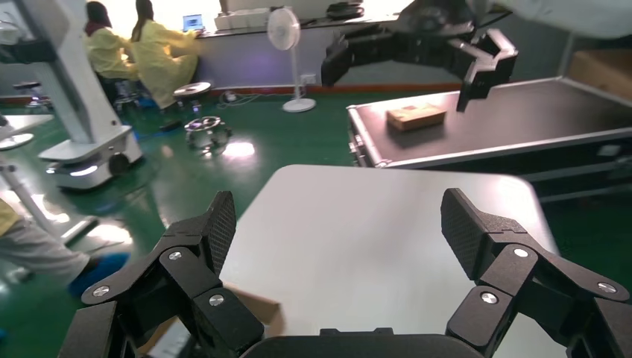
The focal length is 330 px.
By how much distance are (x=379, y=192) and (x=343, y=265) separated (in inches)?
8.80

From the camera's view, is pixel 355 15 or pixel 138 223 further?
pixel 355 15

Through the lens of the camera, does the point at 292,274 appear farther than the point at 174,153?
No

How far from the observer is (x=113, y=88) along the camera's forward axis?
3715mm

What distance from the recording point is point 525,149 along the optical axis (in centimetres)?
127.5

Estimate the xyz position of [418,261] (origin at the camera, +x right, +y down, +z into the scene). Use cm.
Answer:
(17.1, 13.3, 54.8)

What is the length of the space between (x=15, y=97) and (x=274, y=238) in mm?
4923

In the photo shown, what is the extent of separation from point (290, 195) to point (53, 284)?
1524mm

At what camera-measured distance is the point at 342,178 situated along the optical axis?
0.77m

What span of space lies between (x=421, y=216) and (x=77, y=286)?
1.62 meters

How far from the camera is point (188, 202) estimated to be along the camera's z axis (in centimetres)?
205.7

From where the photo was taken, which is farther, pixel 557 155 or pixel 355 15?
pixel 355 15

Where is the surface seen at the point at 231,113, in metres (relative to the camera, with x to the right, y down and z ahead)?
(-0.855, -0.691, 3.234)

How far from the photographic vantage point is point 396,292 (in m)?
0.50

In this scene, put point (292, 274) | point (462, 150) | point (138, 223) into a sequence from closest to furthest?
point (292, 274), point (462, 150), point (138, 223)

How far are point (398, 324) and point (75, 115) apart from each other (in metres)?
2.52

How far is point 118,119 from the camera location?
7.912 feet

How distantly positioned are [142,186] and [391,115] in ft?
5.68

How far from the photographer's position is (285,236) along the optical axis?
0.62m

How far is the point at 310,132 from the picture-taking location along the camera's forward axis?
9.331ft

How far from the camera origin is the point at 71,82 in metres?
2.06

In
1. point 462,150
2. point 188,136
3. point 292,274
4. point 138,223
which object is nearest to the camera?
point 292,274

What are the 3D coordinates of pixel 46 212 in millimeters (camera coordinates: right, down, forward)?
(-1699, 188, 2017)
